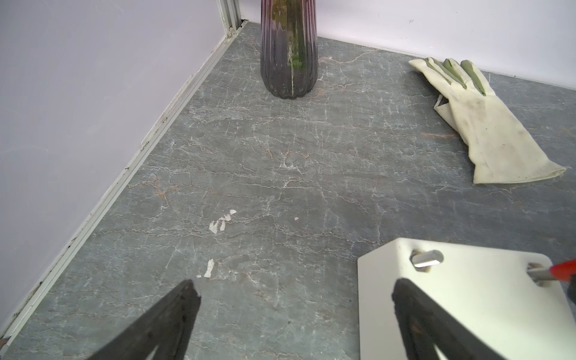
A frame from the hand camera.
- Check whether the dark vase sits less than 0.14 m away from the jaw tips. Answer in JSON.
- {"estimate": false}
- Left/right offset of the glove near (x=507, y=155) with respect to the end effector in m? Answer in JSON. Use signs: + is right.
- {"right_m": 0.326}
